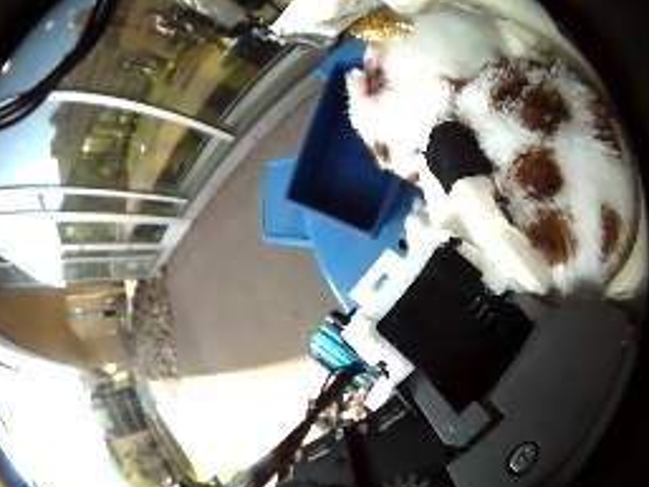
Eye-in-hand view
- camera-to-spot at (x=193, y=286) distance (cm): 231
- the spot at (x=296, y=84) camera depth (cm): 126
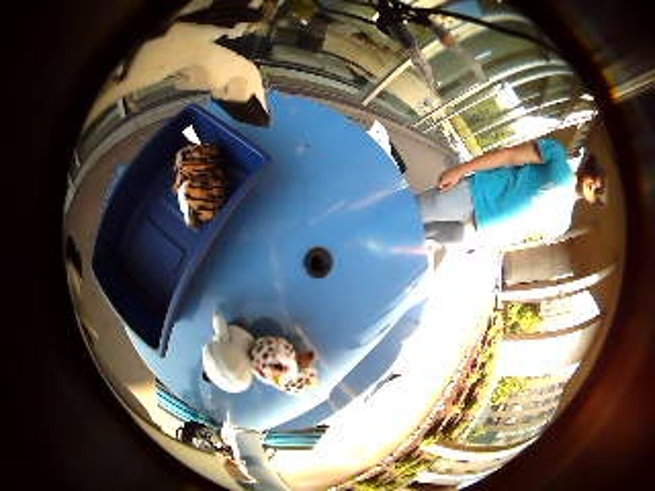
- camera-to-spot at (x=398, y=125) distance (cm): 192
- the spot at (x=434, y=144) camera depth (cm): 268
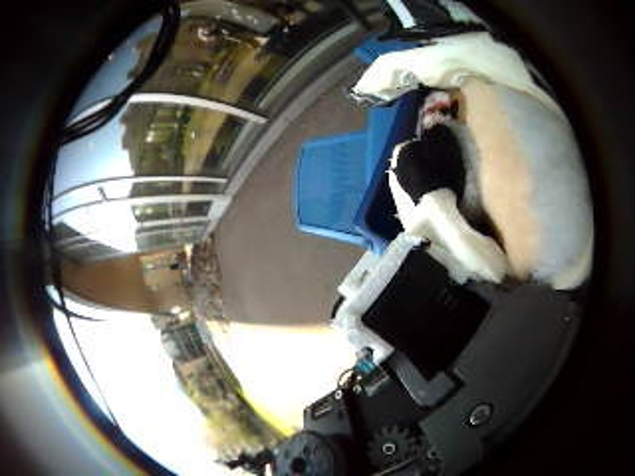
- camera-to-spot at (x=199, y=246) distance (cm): 401
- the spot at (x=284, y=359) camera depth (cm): 196
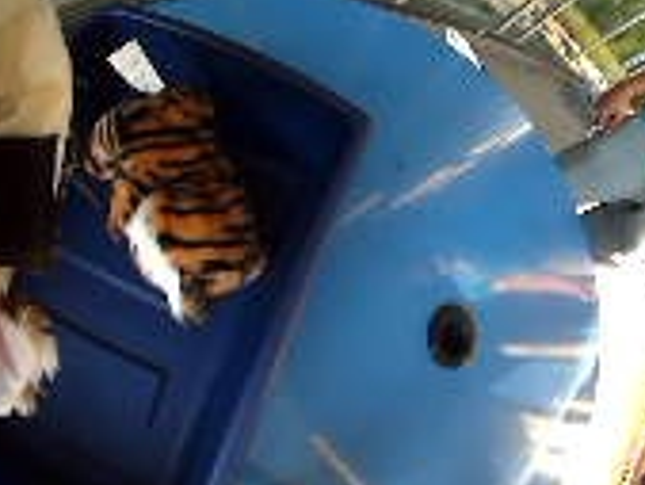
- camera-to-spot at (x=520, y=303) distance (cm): 35
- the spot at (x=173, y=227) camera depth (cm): 15
